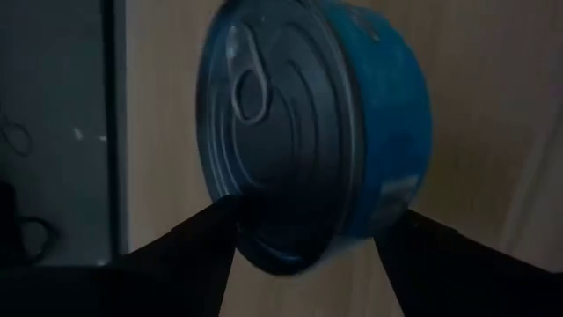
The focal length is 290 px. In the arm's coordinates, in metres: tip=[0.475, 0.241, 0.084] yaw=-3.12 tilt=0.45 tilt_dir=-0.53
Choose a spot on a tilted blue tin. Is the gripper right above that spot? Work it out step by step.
Tilted blue tin: pixel (353, 132)
Spot straight below the gripper: (309, 211)
Error right in the image: about 0.021 m
Error up in the image: about 0.031 m
Image right, in the arm's axes = (cos(yaw), sin(yaw)) = (cos(-3.12), sin(-3.12)) = (-1.000, -0.022)
Image up, in the arm's axes = (-sin(yaw), cos(yaw)) = (0.022, -1.000)
Move = error right * image right + error up * image up = 0.021 * (-1.000, -0.022) + 0.031 * (0.022, -1.000) = (-0.020, -0.031) m
New position = tip + move = (0.475, 0.241) + (-0.020, -0.031) = (0.455, 0.210) m
Length of the move = sqrt((-0.020)^2 + (-0.031)^2) = 0.037 m
Lined up (within 0.02 m)? 0.037 >= 0.02, so no
